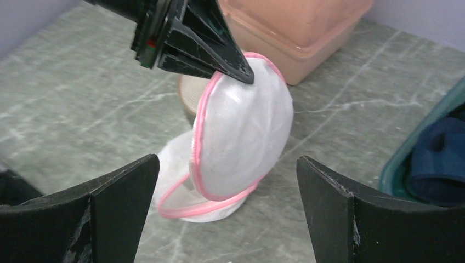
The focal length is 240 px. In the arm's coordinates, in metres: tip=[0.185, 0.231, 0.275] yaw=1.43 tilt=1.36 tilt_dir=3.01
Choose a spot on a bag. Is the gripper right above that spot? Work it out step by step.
Bag: at (217, 160)
Going straight down, the gripper lands at: (244, 219)
Gap right in the picture ≈ -0.014 m
Gap up in the picture ≈ 0.017 m
Picture right, in the arm's axes = (cos(yaw), sin(yaw)) = (cos(1.43), sin(1.43)) = (0.140, 0.990)
Picture up, in the arm's axes = (-sin(yaw), cos(yaw)) = (-0.990, 0.140)
Move = gap right × picture right + gap up × picture up = -0.014 × (0.140, 0.990) + 0.017 × (-0.990, 0.140) = (-0.019, -0.011) m
New position = tip + move = (0.185, 0.231) + (-0.019, -0.011) = (0.166, 0.220) m
Distance to move = √((-0.019)² + (-0.011)²) = 0.022 m
Lined up (within 0.02 m)? 0.022 ≥ 0.02, so no
